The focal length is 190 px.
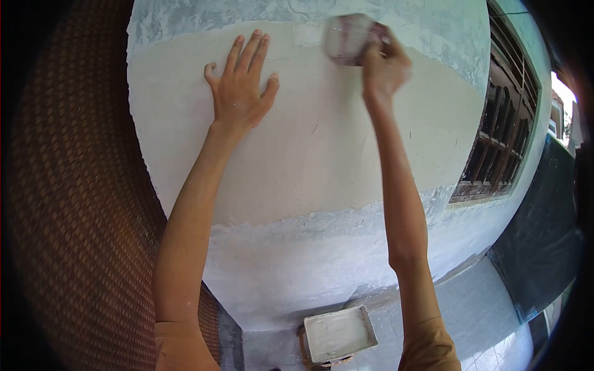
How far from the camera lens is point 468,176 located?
1.819ft

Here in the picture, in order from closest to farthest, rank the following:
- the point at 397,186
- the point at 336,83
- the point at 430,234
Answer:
1. the point at 397,186
2. the point at 336,83
3. the point at 430,234

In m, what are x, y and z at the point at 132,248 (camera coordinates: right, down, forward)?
(-0.527, 0.188, 0.416)

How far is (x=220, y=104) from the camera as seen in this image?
0.795 feet

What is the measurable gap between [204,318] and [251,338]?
0.378 meters

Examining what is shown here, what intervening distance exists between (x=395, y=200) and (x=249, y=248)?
414 millimetres

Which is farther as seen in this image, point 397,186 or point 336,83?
point 336,83

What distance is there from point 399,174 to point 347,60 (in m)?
0.195

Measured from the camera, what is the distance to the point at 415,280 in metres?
0.209

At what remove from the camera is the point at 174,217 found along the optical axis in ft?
0.604

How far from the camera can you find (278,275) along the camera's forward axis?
629 mm

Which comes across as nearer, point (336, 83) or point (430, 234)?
point (336, 83)

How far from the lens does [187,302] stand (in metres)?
0.161

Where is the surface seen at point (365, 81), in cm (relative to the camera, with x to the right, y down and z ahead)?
(9.2, -14.5, 21.0)

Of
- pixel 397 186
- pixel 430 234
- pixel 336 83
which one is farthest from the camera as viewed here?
pixel 430 234

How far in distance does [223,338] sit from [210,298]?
35.8 centimetres

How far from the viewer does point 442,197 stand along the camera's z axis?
1.701 ft

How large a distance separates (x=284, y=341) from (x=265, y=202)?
4.216 feet

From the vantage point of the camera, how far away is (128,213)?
1.352ft

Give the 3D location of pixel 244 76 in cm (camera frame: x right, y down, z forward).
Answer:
(-7.7, -16.7, 23.5)

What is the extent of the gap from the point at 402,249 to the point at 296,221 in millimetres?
284

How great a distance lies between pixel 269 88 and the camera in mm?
255

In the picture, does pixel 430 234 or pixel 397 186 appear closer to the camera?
pixel 397 186
